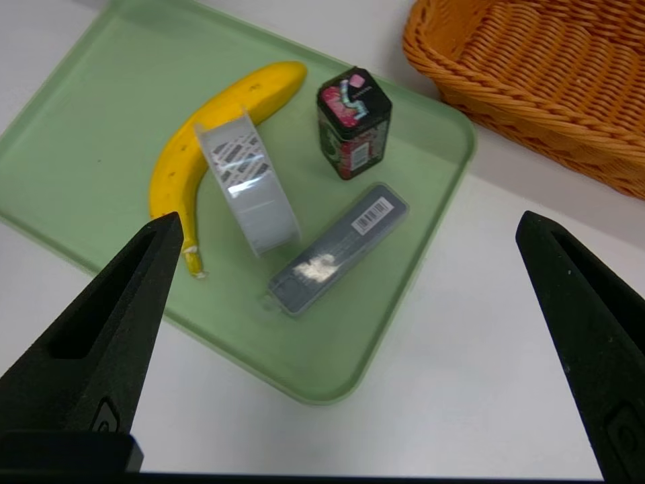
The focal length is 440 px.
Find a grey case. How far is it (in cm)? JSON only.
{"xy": [340, 249], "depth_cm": 33.8}
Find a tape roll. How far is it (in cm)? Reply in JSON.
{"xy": [250, 181], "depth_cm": 27.1}
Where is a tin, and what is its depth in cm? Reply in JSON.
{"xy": [355, 121], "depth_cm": 29.4}
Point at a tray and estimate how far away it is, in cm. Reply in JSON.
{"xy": [78, 168], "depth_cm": 38.9}
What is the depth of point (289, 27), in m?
0.422
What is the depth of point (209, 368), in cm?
33.3
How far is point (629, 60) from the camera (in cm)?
37.8
